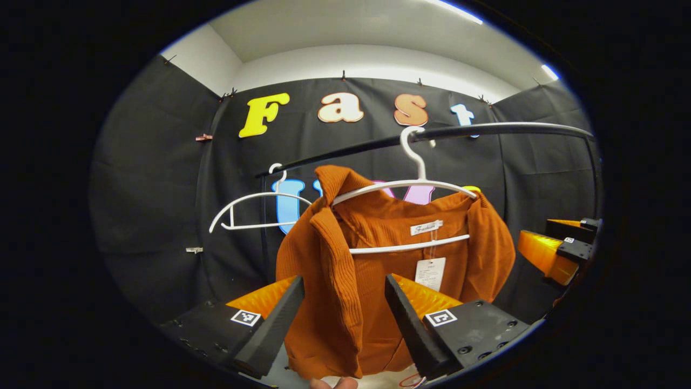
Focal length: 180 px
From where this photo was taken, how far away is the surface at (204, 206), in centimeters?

72.5 cm.

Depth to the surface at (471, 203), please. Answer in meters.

0.242 m.

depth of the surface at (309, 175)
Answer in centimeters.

78.2 cm.

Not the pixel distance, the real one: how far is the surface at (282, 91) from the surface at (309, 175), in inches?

25.9 in.

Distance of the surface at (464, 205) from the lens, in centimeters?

24.7 cm.

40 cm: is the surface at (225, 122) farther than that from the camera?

Yes.

